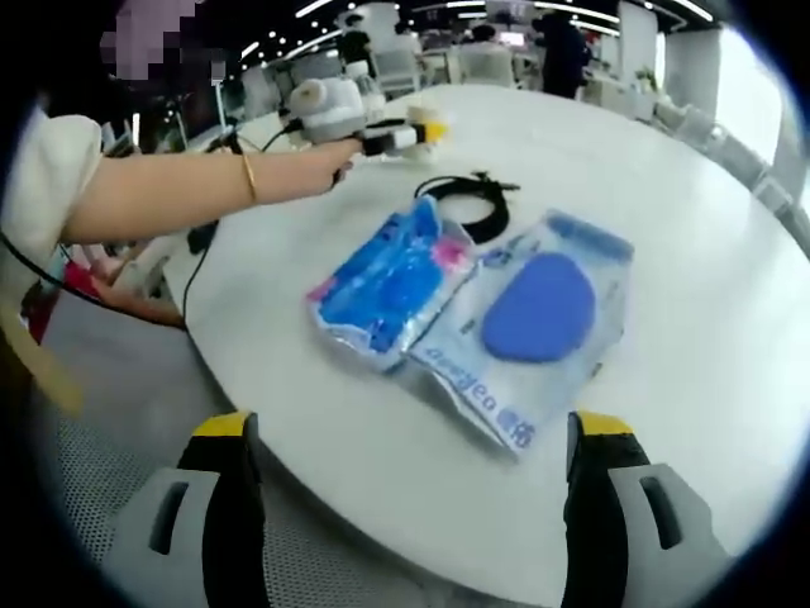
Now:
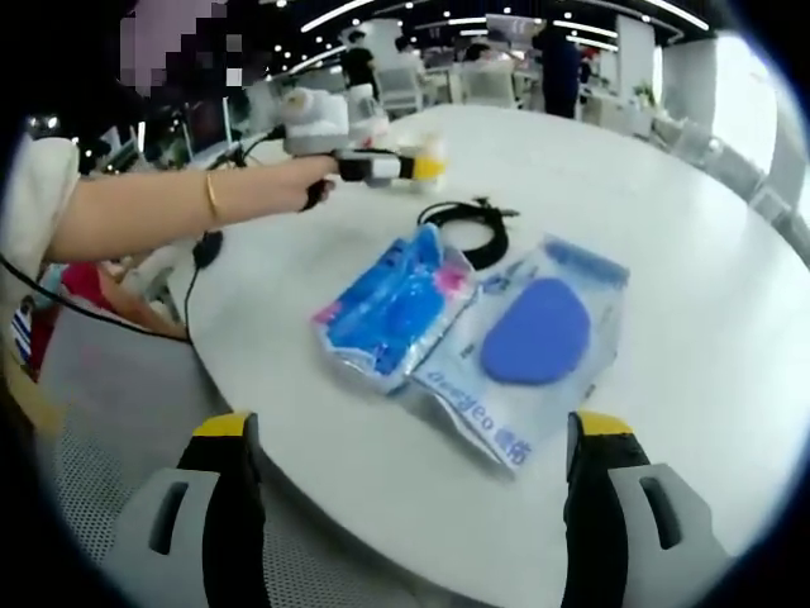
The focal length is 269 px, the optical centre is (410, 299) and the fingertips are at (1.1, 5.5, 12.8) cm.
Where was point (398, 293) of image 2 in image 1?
[394, 267]
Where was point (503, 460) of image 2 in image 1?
[506, 442]
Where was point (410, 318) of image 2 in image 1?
[407, 293]
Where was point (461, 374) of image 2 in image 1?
[461, 350]
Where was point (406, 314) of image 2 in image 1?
[403, 289]
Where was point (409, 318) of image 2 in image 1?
[406, 293]
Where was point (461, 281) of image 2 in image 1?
[460, 255]
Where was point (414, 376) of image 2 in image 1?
[411, 354]
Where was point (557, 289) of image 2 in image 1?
[561, 263]
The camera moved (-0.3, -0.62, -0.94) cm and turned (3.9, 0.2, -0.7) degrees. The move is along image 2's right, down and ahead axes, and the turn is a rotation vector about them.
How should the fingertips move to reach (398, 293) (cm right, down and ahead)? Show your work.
Same point in image 1: (394, 267)
Lens distortion: small
With the camera's turn undone = (394, 267) rotated by (-3.9, -0.2, 0.7) degrees = (393, 285)
Disparity in y = 285 - 293 = -8 px, too small to triangulate
Depth ≈ 21.6 cm
Right of the camera = (x - centre x) · depth / focal length = (398 - 410) · 21.6 / 269 = -1.0 cm
Down from the camera = (y - centre y) · depth / focal length = (293 - 299) · 21.6 / 269 = -0.5 cm
From the fingertips = (right, down, depth) - fingertips = (-1.0, -0.5, 21.6) - (1.1, 5.5, 12.8) = (-2.1, -6.0, 8.8) cm
Would the fingertips close on that exact spot? no
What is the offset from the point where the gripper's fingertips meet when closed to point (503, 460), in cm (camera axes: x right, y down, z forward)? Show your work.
Same point in image 1: (506, 442)
Lens distortion: too large to triangulate
Depth ≈ 13.5 cm
Right of the camera ≈ 5.6 cm
Down from the camera ≈ 9.8 cm
From the fingertips = (right, down, depth) - fingertips = (5.6, 9.8, 13.5) - (1.1, 5.5, 12.8) = (4.5, 4.3, 0.7) cm
Would the fingertips close on that exact spot? no
